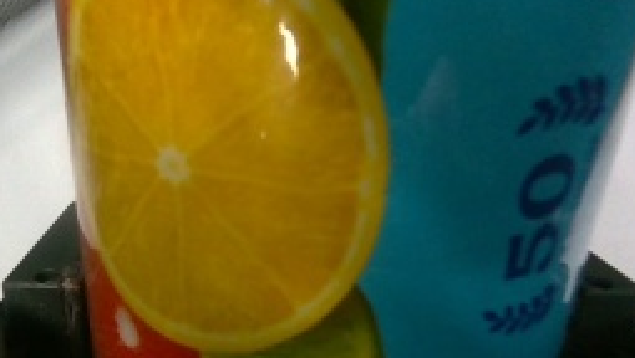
what is distance of point (327, 220) to the camera
I need it in meters. Reply in plain English. Answer: Roughly 0.045 m from the viewpoint.
Along the viewing direction, how far away is point (192, 38), in meters? Reply in plain English. Answer: 0.042 m from the camera.
Please tell me the depth of point (8, 152) as seen from the camera. I need it in meters. Reply in plain English. Answer: About 0.228 m from the camera.
What is the distance between the camera and point (347, 73), in meters? Reply in plain English. Answer: Roughly 0.043 m from the viewpoint.
Where along the depth axis is point (611, 239), counting from the camera, in meters? Reply in plain English. Answer: I'd say 0.258 m.
How far away from the viewer does point (153, 147) sit, in meters? Reply in plain English. Answer: It's 0.045 m away.
Give me the range from the camera to point (613, 172). I need it in meters. Reply in plain English. Answer: 0.271 m from the camera.
